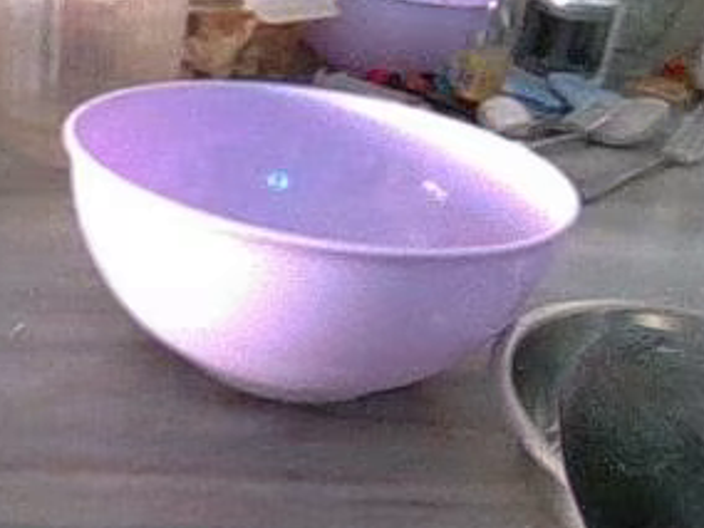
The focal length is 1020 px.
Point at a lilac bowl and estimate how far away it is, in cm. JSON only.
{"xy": [266, 254], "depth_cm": 22.1}
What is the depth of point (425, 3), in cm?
58.7
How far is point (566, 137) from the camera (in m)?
0.55
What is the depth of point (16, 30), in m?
0.41
